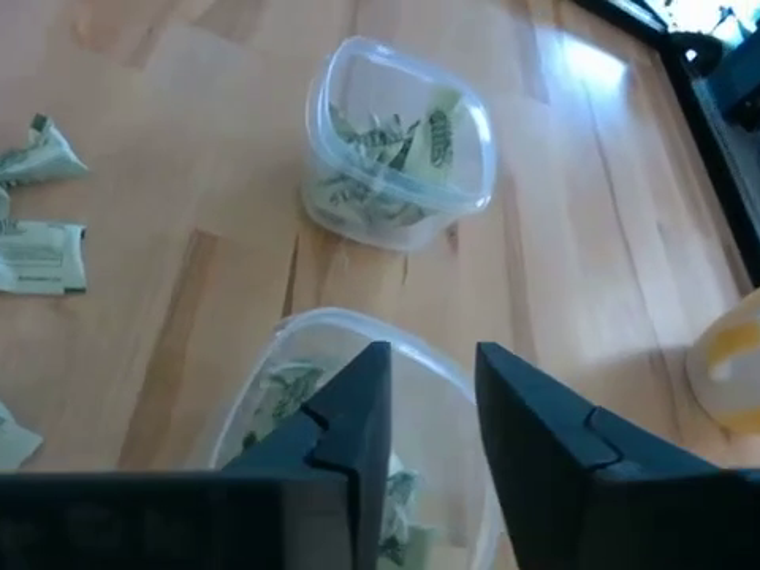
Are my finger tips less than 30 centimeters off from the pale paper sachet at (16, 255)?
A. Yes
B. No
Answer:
A
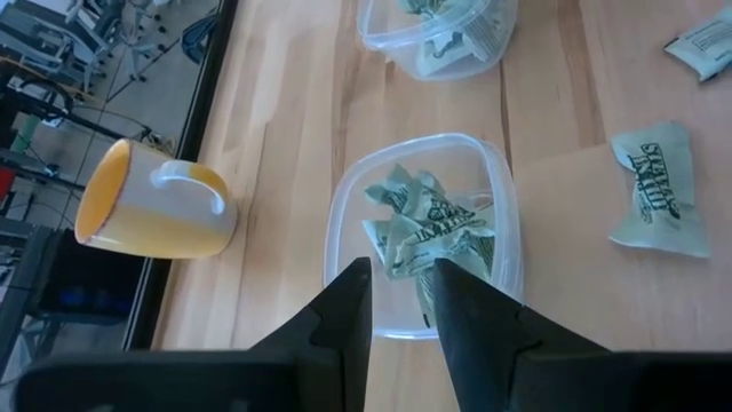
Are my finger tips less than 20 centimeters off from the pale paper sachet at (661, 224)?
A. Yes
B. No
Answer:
A
